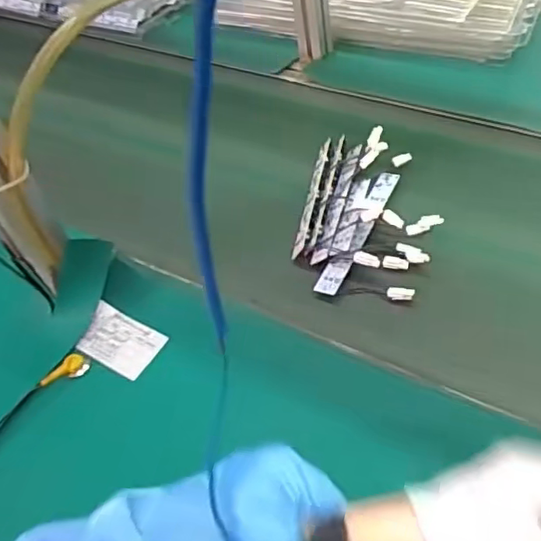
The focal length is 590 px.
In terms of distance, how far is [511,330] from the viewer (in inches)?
21.82

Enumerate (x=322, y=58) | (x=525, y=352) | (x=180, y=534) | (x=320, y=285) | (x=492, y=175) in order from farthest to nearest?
(x=322, y=58), (x=492, y=175), (x=320, y=285), (x=525, y=352), (x=180, y=534)

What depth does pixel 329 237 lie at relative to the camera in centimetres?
65.8

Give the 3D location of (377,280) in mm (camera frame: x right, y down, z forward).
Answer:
(113, 9, 615)

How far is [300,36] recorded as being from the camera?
0.886 m

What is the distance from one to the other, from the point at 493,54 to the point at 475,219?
347 mm

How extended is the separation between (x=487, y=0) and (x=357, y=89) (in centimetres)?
24.5

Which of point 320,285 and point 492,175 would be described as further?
point 492,175

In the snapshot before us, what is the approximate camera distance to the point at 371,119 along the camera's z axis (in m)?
0.782

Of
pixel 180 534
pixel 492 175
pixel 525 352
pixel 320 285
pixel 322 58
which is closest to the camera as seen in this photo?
pixel 180 534

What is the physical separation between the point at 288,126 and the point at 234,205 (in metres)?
0.126

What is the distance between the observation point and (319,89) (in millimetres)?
885

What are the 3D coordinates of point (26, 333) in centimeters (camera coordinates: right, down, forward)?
(-51.5, 12.5, 138.0)

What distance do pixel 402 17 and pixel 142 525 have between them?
0.740m

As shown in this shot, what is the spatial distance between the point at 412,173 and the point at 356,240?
13.0cm

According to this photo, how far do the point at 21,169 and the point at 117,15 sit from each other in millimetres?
695

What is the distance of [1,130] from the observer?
0.516 meters

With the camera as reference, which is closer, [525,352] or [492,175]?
[525,352]

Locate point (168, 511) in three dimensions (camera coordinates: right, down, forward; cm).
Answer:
(-6.9, 16.9, 46.3)

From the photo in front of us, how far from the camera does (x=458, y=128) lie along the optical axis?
783 mm

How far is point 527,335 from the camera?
548mm

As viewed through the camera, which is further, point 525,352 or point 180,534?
point 525,352

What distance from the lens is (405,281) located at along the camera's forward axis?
0.609 m
